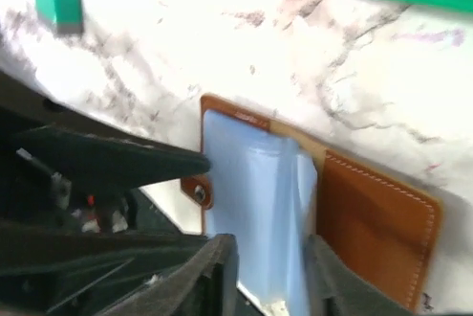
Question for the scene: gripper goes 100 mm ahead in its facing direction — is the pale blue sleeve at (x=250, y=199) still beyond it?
No
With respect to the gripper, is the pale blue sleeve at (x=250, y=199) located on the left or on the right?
Left
